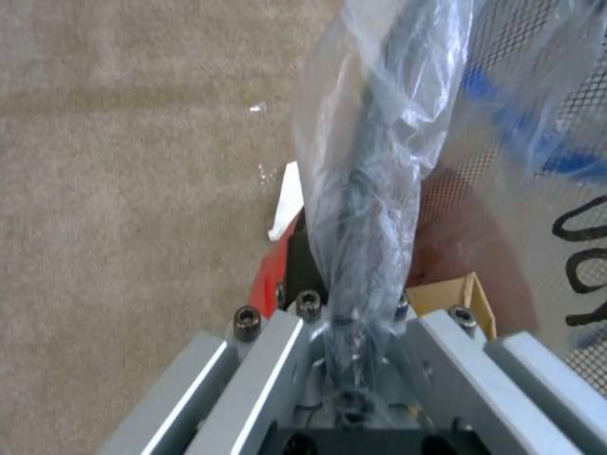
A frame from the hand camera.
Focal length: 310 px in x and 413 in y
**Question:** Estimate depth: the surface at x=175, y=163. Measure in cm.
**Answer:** Approx. 56.8 cm

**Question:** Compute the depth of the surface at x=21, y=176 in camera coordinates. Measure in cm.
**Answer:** Approx. 50.7 cm

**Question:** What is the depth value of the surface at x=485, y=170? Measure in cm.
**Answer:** Approx. 20.0 cm

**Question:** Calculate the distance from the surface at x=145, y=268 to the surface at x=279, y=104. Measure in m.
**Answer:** Approx. 0.355 m

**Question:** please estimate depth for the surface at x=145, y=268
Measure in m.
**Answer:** Approx. 0.505 m

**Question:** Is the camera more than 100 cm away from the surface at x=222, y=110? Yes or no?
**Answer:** No

